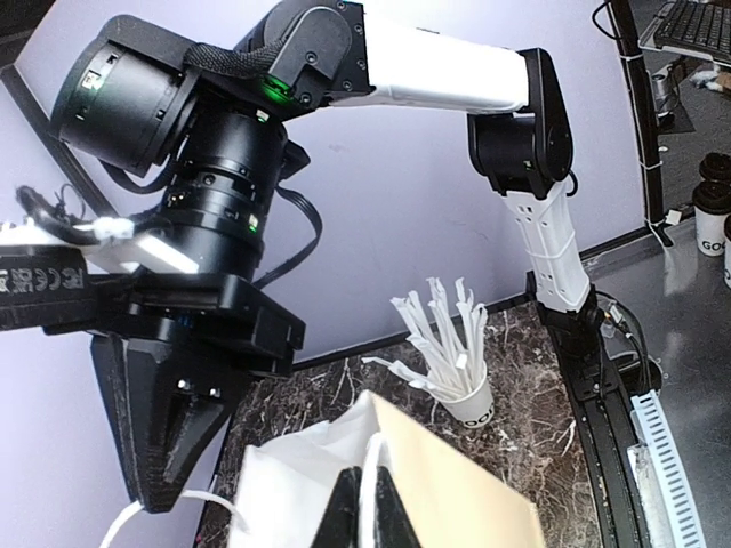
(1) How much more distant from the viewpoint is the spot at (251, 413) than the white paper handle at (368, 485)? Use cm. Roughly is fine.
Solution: 75 cm behind.
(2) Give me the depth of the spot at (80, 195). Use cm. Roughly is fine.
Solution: 69 cm from the camera.
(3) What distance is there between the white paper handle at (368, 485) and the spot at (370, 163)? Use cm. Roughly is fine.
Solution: It comes to 60 cm.
